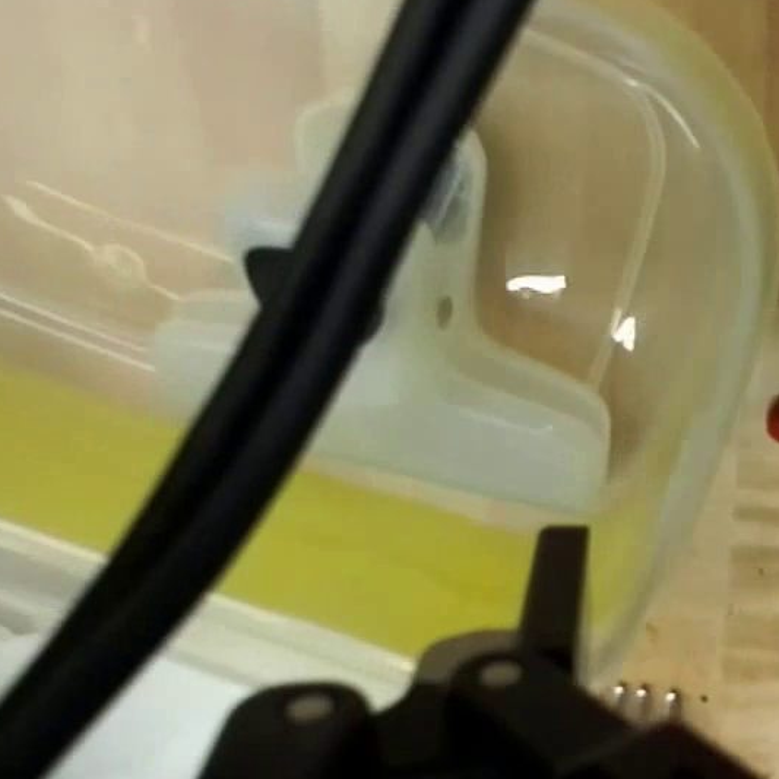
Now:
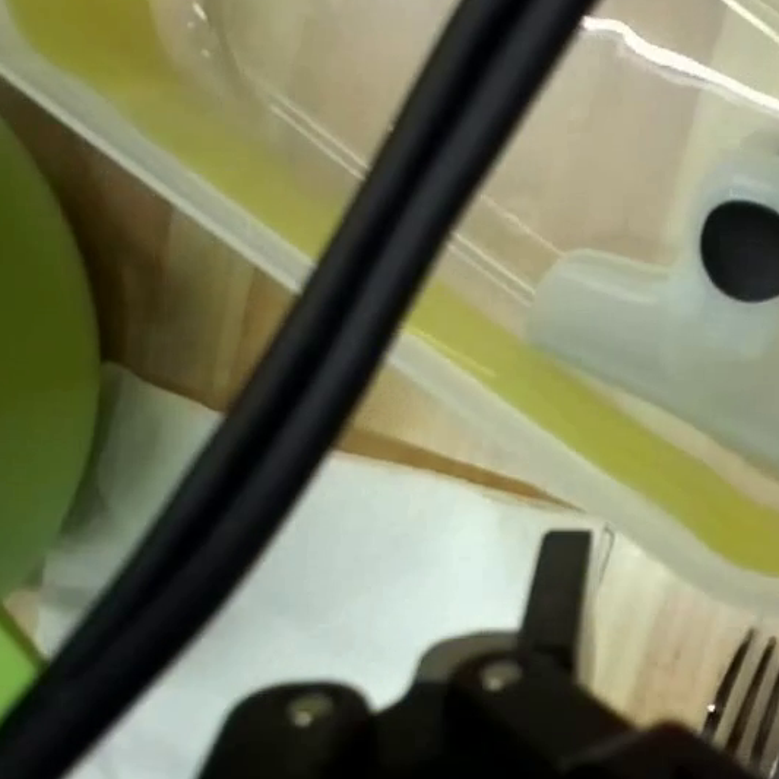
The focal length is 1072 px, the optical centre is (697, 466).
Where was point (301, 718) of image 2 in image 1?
on the gripper
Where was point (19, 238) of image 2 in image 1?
out of view
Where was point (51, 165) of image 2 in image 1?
out of view
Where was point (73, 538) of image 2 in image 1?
out of view
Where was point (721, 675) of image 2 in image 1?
hidden
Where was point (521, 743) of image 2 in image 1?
on the gripper
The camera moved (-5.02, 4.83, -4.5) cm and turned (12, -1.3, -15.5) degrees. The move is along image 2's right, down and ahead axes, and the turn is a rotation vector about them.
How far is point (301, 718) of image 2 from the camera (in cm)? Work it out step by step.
Same point in image 1: it moves with the camera, so can't triangulate
Depth by eye ≈ 10.4 cm
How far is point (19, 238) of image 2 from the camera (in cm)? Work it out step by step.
Same point in image 1: out of view, so can't triangulate
Depth by eye ≈ 24.2 cm
